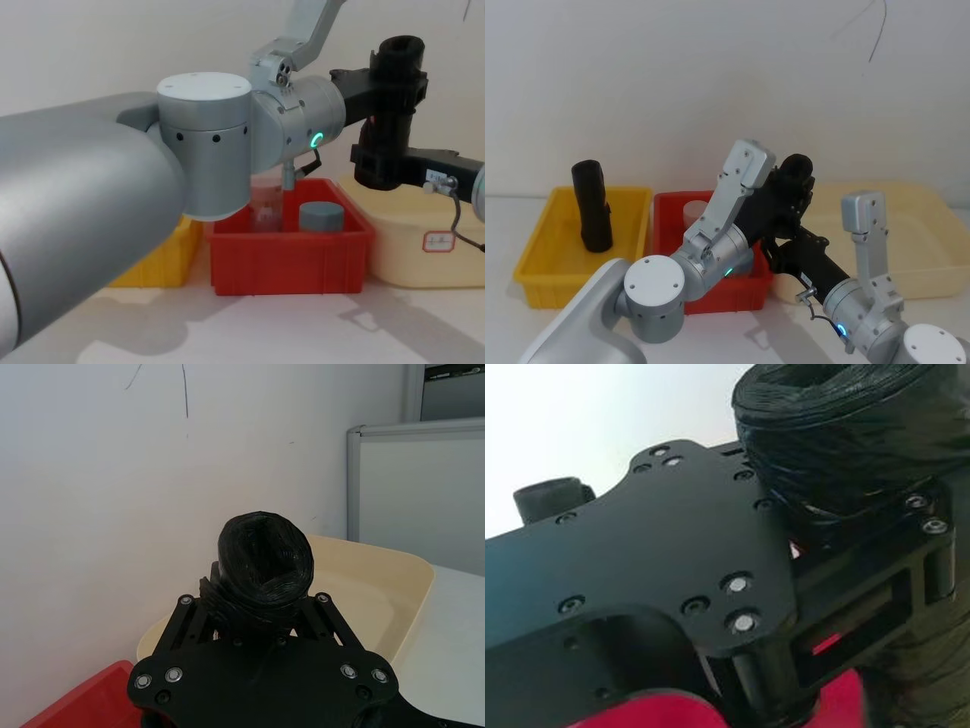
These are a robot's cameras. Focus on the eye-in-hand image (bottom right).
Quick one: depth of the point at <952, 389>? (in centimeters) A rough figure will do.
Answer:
About 9 cm
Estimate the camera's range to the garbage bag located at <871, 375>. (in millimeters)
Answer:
About 93 mm
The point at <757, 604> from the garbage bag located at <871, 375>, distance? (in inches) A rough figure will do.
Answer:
About 2 in
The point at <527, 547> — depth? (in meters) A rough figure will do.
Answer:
About 0.12 m
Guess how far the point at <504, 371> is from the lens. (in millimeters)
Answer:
About 623 mm
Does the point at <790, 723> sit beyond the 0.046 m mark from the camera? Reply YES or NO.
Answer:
YES
